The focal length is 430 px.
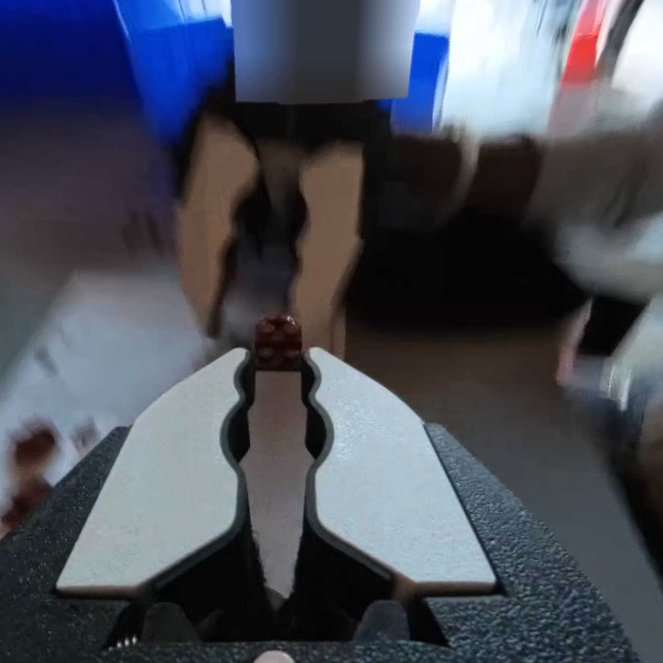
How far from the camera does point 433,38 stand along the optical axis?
0.428m

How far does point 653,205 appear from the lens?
37.7cm

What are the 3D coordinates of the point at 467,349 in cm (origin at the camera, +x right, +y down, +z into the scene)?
(8.3, 1.4, 28.7)

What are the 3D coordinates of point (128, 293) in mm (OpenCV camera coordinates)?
(-141, -25, 284)

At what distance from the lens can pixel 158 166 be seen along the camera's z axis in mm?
442

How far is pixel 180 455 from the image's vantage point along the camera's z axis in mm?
81

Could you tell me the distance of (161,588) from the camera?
0.056 m

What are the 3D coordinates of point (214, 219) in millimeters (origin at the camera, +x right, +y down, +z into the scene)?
(-51, -46, 183)

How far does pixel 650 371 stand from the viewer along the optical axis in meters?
0.409

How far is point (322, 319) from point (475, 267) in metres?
0.187

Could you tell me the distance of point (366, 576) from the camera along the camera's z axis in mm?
63

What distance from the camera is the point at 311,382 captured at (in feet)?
0.369

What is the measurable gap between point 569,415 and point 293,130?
0.209 meters

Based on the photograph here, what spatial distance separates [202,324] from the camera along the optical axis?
0.565 feet
